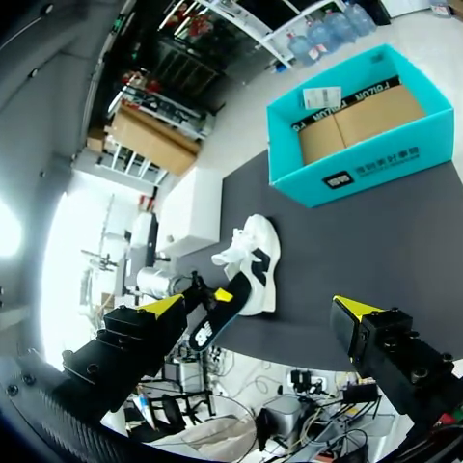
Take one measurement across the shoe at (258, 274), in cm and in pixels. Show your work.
True size ≈ 24.8 cm
Edges: (235, 229), (275, 307)
Size in pixels = √((275 − 235)² + (307 − 229)²) = 88 px
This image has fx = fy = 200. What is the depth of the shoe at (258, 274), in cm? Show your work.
Depth = focal length × true size / size in pixels = 200 × 24.8 / 88 = 56.4 cm
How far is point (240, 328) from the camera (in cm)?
59.5
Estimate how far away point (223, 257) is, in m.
0.487
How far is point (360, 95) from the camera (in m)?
0.442
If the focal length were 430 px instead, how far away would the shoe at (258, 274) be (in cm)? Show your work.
Depth = focal length × true size / size in pixels = 430 × 24.8 / 88 = 121.2 cm
